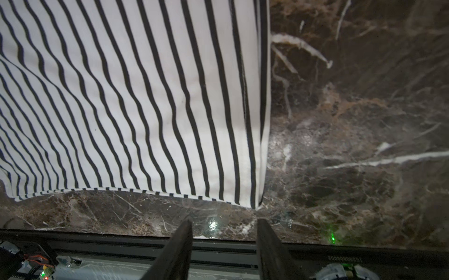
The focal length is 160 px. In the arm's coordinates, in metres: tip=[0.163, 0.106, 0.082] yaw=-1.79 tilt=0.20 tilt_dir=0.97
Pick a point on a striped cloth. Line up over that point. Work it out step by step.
Striped cloth: pixel (134, 102)
Going straight down, the gripper lands at: (238, 161)
Offset right in the image ≈ -0.109 m
Offset up in the image ≈ 0.054 m
Image right, in the arm's axes = (cos(yaw), sin(yaw)) = (cos(-1.79), sin(-1.79)) = (-0.217, -0.976)
Image up, in the arm's axes = (-sin(yaw), cos(yaw)) = (0.976, -0.217)
Move = offset right · image right + offset up · image up = -0.109 · (-0.217, -0.976) + 0.054 · (0.976, -0.217) = (0.076, 0.095) m
Goal = tip + move = (0.163, 0.106) + (0.076, 0.095) = (0.239, 0.201) m
Length of the move = √(0.076² + 0.095²) = 0.122 m
Lined up already (within 0.02 m)? 0.122 ≥ 0.02, so no
